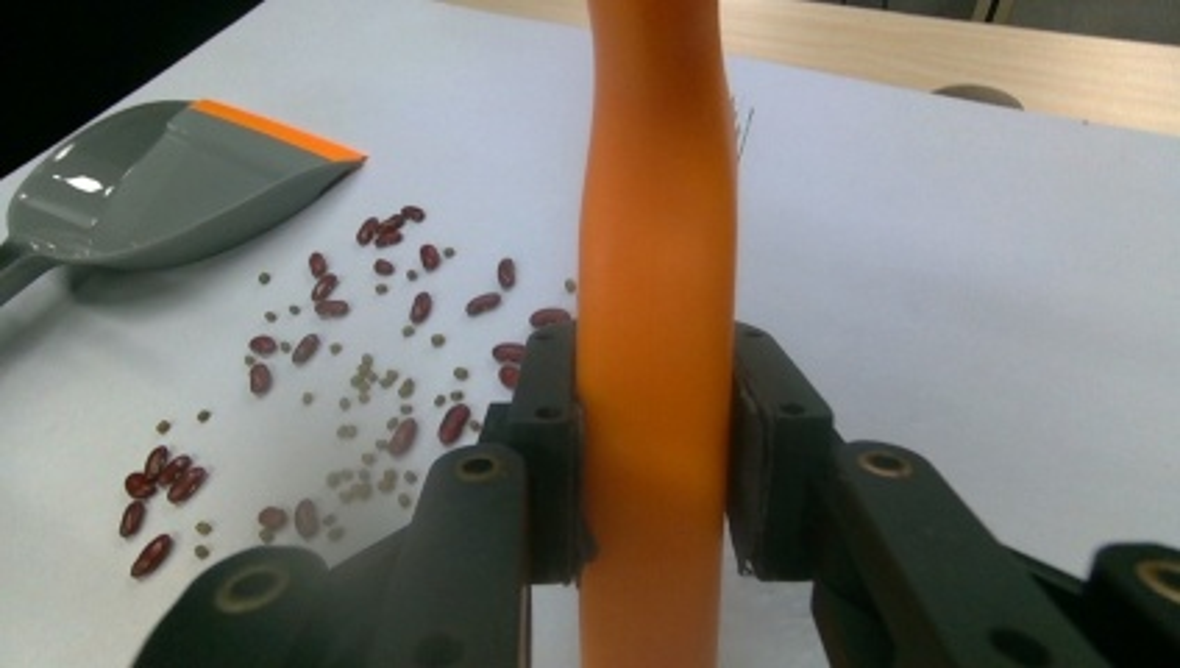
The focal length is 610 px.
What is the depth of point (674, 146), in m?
0.078
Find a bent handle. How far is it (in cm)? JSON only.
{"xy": [34, 265], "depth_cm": 30.6}
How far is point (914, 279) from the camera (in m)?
0.239
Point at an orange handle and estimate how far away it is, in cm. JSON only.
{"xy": [660, 168], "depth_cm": 7.9}
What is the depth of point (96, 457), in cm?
26.4
